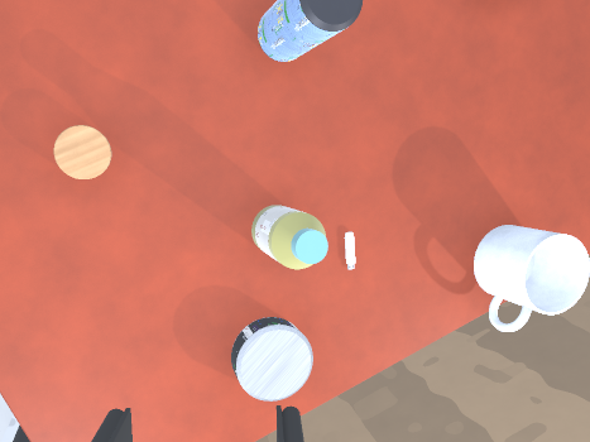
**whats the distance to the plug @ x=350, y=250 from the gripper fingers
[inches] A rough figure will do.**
16 inches

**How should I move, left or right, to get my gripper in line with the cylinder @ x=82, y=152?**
left

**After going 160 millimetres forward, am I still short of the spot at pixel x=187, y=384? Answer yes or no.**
yes

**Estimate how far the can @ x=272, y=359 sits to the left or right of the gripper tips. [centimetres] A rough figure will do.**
3 centimetres to the right

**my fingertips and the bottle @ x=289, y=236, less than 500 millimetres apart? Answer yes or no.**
yes

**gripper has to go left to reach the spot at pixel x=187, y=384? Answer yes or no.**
yes

